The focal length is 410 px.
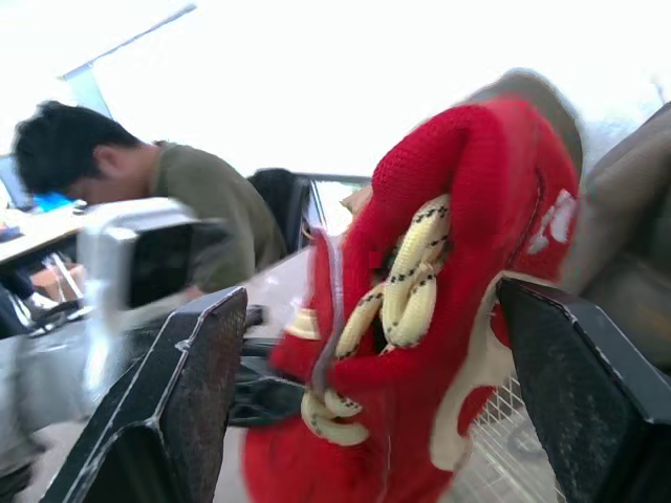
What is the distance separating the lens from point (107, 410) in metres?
0.06

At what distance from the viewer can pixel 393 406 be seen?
9.4 cm

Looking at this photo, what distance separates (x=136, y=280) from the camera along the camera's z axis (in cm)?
18.1

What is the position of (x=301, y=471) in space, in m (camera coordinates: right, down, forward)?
(-0.010, 0.064, 0.120)

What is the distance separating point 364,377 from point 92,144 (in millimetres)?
972

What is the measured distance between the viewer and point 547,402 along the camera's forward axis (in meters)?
0.08

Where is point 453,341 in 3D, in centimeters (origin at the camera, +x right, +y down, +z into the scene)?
(2.6, 2.0, 9.2)

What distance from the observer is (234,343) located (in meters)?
0.09

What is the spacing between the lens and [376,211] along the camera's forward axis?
0.09 metres

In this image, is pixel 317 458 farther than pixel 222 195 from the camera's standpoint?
No

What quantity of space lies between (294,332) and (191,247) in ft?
0.36

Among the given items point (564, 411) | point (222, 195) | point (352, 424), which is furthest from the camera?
point (222, 195)

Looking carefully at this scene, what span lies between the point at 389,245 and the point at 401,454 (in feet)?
0.18

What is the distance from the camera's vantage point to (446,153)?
82 mm

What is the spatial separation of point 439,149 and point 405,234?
19 mm

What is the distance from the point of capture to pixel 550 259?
104 millimetres

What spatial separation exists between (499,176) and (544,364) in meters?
0.04

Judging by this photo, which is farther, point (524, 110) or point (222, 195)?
point (222, 195)

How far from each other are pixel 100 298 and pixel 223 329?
0.12 m

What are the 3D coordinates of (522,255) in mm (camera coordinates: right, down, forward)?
(44, 0, 96)

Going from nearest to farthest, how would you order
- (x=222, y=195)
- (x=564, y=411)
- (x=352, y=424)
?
1. (x=564, y=411)
2. (x=352, y=424)
3. (x=222, y=195)

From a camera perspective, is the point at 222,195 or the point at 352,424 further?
the point at 222,195

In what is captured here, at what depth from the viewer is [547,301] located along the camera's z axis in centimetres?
8.0
